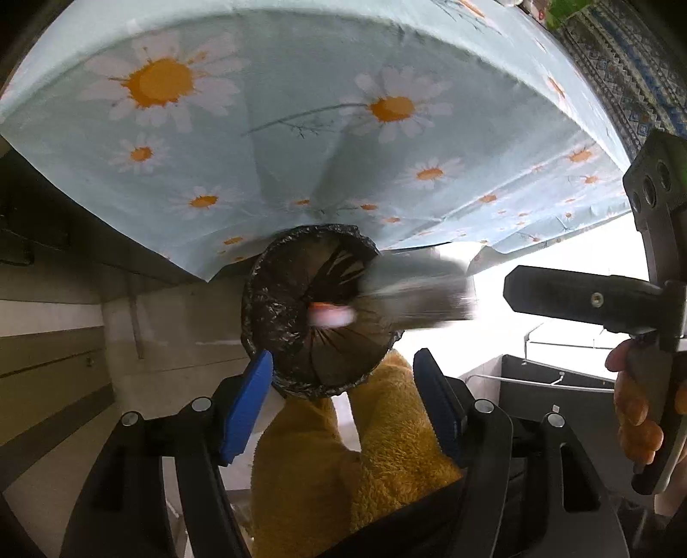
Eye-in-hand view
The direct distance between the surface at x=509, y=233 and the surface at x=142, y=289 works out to 111 cm.
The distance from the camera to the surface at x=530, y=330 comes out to 128 cm.
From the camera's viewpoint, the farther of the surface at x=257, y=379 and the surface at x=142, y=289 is the surface at x=142, y=289.
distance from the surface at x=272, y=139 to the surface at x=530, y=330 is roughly 166 cm
